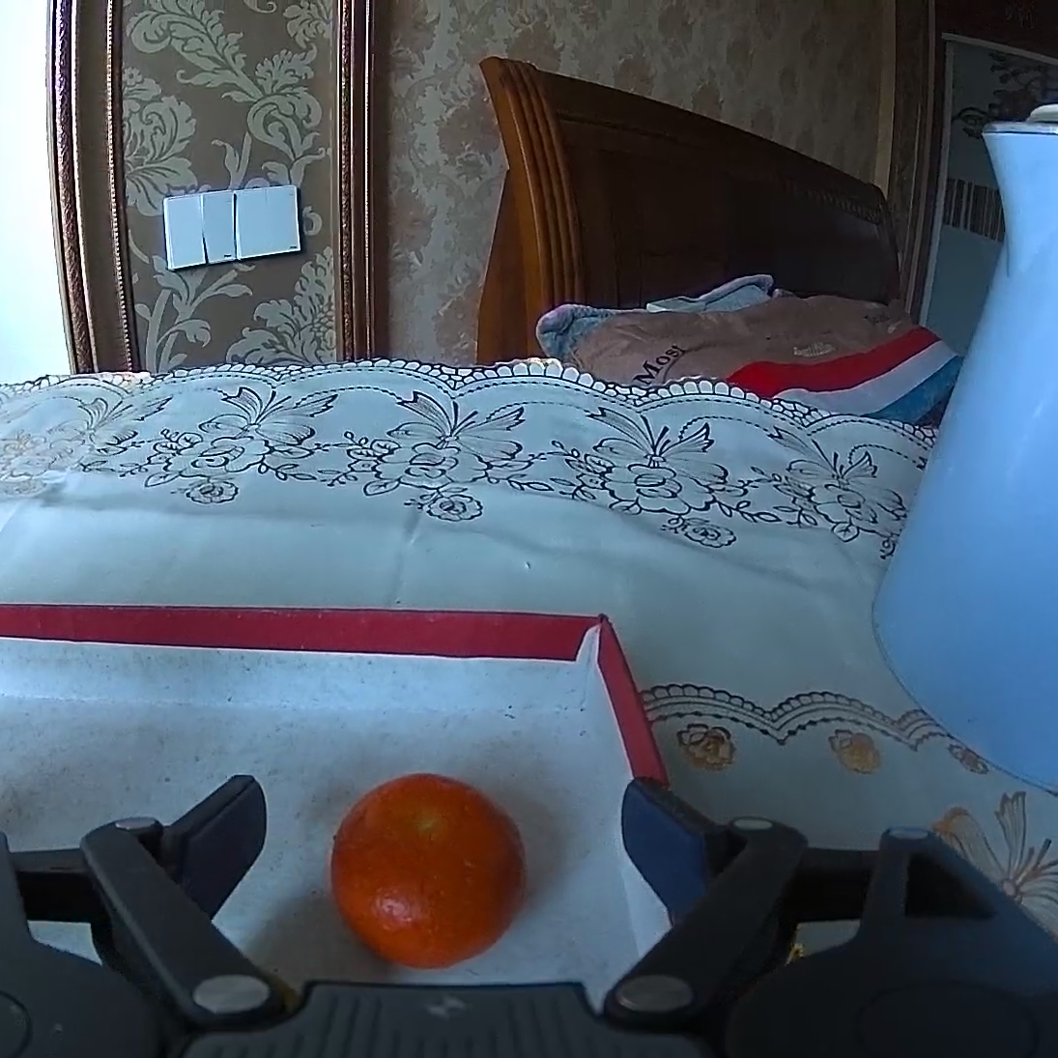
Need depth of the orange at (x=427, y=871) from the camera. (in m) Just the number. 0.138
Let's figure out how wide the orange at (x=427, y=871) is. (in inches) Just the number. 1.6
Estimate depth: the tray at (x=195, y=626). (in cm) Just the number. 20.7
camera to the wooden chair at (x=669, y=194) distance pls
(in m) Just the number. 1.101
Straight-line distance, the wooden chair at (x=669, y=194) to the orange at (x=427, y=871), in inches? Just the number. 52.0
